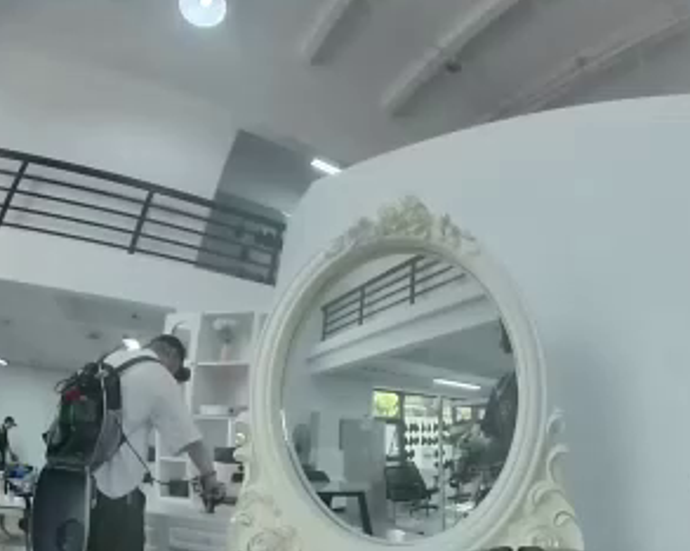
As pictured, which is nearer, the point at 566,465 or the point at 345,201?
the point at 566,465

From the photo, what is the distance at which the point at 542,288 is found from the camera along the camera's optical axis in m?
0.929

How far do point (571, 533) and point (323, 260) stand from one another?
0.698m

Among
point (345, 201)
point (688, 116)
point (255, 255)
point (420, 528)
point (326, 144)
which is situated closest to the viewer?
point (420, 528)

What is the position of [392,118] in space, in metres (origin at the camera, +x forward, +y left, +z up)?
(5.464, -0.569, 2.339)

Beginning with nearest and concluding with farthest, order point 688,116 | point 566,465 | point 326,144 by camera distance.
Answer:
point 566,465 < point 688,116 < point 326,144

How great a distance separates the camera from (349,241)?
29.71 inches

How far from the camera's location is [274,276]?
4452mm

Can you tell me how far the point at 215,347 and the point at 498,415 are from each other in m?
2.057

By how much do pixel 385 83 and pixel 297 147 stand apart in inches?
56.90

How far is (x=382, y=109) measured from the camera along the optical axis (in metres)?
5.414

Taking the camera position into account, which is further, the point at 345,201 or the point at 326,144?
the point at 326,144

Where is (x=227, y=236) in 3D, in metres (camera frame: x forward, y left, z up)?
(4.456, 1.345, 0.462)

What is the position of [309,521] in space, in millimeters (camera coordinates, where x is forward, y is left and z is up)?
(557, 94, -415)

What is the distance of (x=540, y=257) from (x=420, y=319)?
51.6 centimetres

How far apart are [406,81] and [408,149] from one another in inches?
128.59

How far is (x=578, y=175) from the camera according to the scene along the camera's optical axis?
0.963 m

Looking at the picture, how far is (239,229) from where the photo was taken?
14.913 feet

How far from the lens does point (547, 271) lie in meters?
0.936

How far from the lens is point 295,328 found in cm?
73.6

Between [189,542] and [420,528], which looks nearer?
[420,528]

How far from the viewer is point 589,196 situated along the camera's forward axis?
0.895 m

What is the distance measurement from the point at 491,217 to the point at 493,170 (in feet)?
0.762
